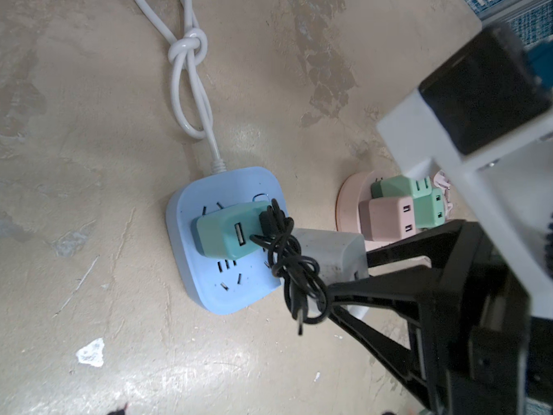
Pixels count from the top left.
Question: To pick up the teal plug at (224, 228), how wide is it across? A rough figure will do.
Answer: Something like 3 centimetres.

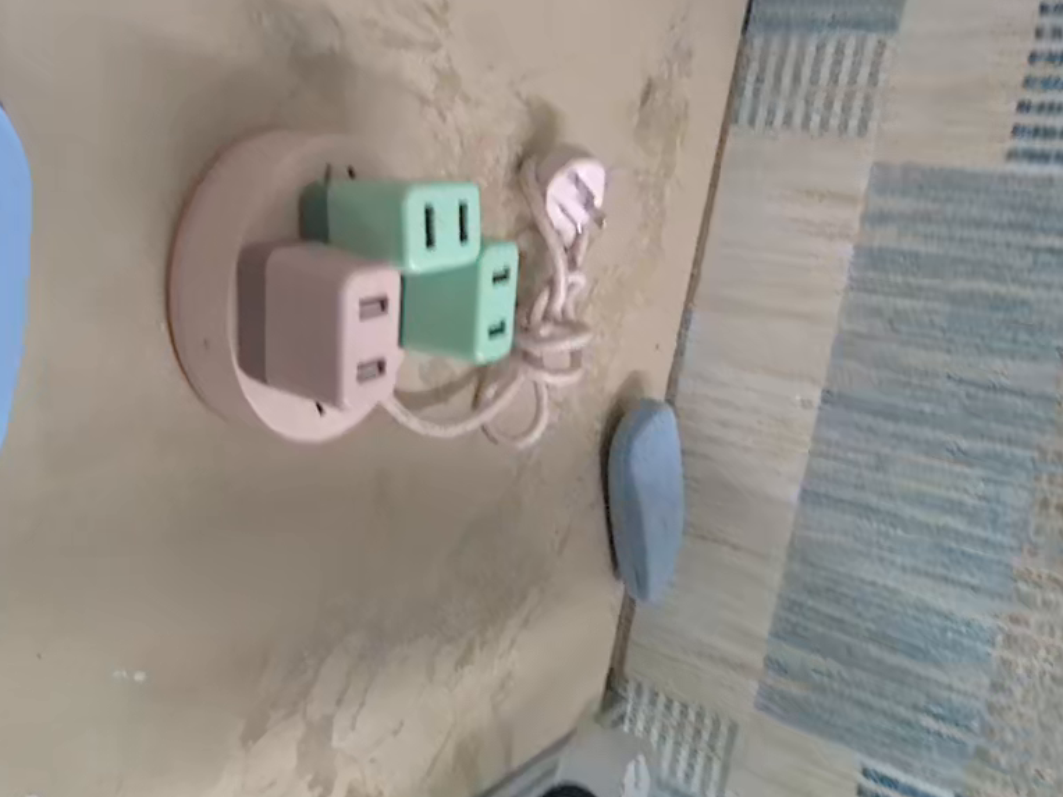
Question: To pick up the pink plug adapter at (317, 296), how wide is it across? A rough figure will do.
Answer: Something like 5 centimetres.

